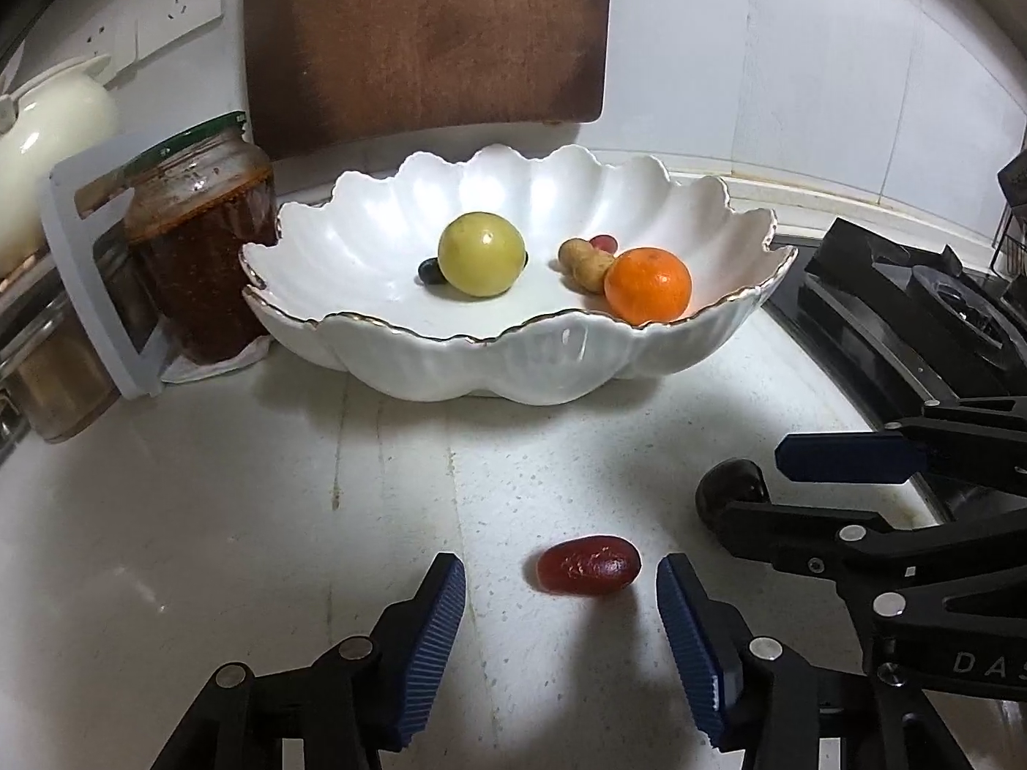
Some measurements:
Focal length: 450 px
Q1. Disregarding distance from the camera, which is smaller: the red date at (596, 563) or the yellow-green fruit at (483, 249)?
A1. red date

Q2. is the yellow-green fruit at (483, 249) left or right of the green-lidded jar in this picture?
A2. right

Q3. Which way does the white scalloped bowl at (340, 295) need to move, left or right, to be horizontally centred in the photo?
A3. right

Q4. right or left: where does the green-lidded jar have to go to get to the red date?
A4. right

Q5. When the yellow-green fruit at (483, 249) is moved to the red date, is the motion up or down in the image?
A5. down

